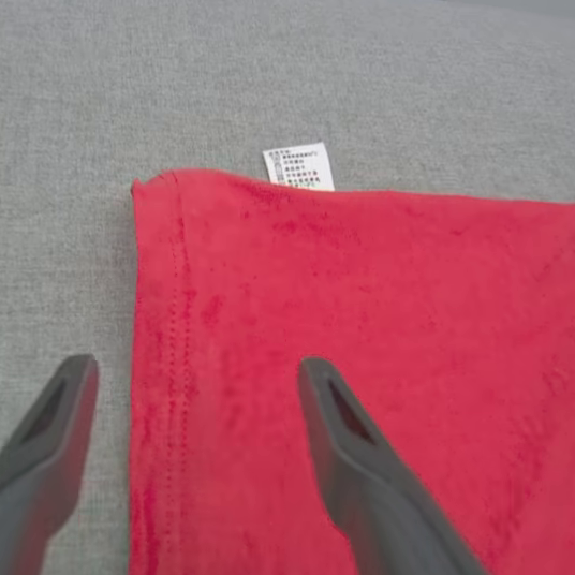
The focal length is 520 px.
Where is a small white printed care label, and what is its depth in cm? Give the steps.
Location: (298, 165)
Opposite edges: (268, 174), (330, 165)
Apparent span = sqrt((330 - 268)**2 + (174 - 165)**2) = 63 px
True span ~ 2.7 cm
Depth = focal length * true span / apparent span = 520 * 2.7 / 63 = 22.3 cm
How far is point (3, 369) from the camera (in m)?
0.165
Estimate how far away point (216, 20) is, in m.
0.254
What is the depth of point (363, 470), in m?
0.075
